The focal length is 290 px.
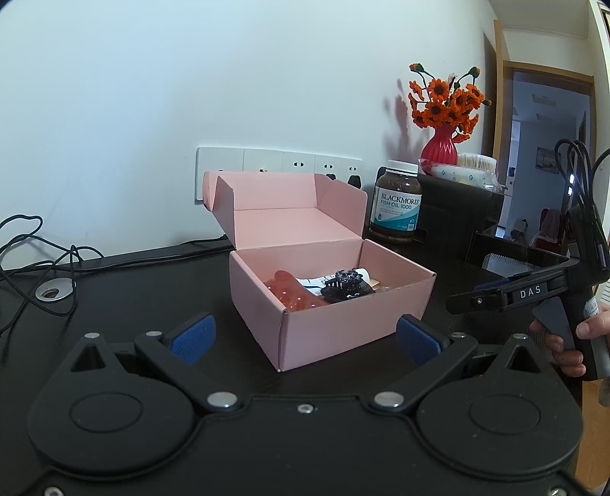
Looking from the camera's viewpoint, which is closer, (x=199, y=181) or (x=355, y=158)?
(x=199, y=181)

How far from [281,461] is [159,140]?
45.2 cm

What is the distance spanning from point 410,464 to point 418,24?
3.616ft

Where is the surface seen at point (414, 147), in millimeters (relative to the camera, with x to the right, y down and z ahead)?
(357, -336, 845)

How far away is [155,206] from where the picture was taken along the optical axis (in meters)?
0.405

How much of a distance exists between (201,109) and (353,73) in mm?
392

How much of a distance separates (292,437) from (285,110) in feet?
1.825

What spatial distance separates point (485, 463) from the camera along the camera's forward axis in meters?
0.034

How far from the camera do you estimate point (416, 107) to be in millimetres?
713

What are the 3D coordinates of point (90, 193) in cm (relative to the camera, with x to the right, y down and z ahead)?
(-31.6, -8.3, 32.7)

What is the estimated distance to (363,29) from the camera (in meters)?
0.560

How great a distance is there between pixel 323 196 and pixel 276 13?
39.2 centimetres

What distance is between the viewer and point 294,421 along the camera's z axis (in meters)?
0.054

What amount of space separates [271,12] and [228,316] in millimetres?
545

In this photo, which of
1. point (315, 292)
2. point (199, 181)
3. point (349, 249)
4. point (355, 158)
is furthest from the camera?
point (355, 158)

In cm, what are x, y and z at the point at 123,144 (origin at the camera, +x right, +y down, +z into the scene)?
(-27.0, -15.6, 34.2)

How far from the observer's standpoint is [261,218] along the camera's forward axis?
0.362m

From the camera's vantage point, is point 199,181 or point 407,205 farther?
point 407,205

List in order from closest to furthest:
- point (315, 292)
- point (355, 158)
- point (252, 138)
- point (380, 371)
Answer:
1. point (380, 371)
2. point (315, 292)
3. point (252, 138)
4. point (355, 158)

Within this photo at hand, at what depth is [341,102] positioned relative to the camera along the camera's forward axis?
59.5 cm

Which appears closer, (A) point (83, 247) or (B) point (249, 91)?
(A) point (83, 247)

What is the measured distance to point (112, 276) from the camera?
304 millimetres

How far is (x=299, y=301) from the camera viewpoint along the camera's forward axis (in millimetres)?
256
